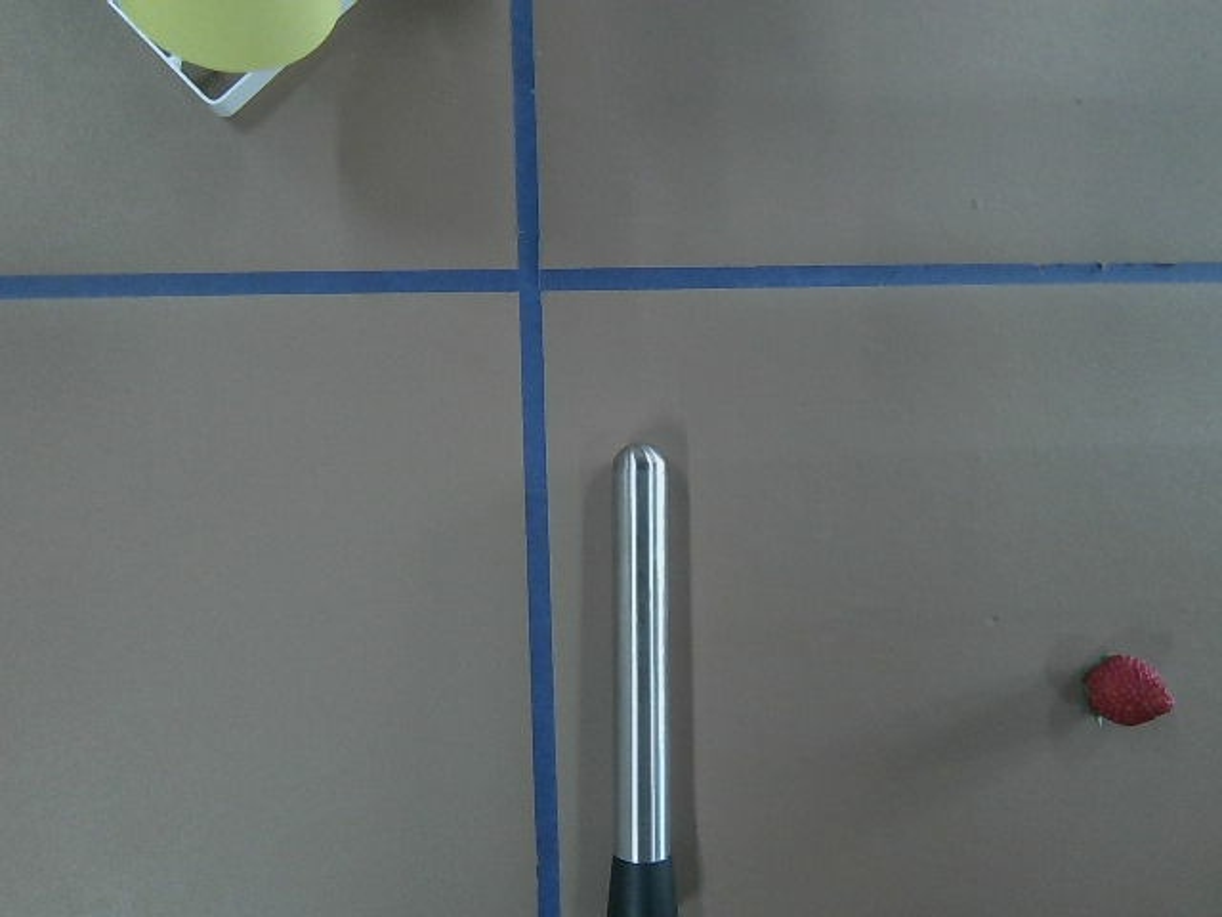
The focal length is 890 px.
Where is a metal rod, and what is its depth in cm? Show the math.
Location: (642, 755)
Edge pixels: (642, 446), (642, 862)
Apparent span = 862 - 446 = 416 px
True span ≈ 17.3 cm
Distance = focal length × true span / apparent span = 890 × 17.3 / 416 = 37.0 cm
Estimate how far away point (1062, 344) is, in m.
0.408
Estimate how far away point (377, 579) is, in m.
0.380
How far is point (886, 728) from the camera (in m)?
0.397
